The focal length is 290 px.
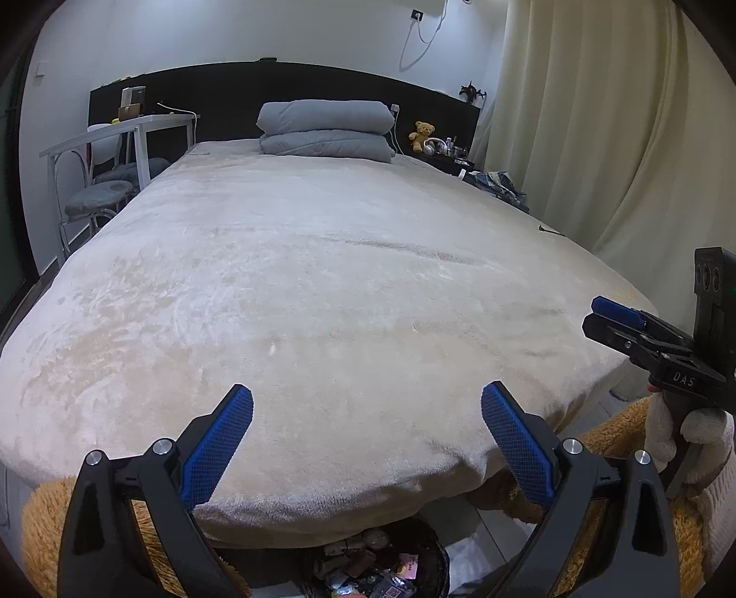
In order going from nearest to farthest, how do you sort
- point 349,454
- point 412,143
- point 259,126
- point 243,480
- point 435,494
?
1. point 243,480
2. point 349,454
3. point 435,494
4. point 259,126
5. point 412,143

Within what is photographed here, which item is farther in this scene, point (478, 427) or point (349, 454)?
point (478, 427)

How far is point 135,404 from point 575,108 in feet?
6.530

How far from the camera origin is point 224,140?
151.5cm

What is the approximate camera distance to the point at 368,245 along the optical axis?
446 mm

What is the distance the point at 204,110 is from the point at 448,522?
2300mm

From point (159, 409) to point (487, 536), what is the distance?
725 mm

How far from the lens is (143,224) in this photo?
1.272 feet

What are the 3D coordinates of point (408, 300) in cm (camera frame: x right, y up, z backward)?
(5.0, -0.2, -35.3)

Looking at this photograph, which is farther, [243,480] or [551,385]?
[551,385]

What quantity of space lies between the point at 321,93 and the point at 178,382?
2.006 meters

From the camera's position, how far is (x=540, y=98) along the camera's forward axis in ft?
4.273

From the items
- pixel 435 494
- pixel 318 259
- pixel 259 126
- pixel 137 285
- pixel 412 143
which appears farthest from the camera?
pixel 412 143

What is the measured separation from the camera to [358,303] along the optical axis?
329 millimetres

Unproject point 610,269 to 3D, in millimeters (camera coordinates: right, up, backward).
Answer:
(875, 117, -763)

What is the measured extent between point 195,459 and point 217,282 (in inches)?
11.29

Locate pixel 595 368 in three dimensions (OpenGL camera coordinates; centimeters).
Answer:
(35.2, -10.3, -33.2)

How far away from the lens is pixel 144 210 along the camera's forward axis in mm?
452

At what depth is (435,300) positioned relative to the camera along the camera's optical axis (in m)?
0.362

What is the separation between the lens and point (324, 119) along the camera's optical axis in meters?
1.188

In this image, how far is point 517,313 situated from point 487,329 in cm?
7.6

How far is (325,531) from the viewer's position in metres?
0.192

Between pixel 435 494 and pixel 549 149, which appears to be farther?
pixel 549 149
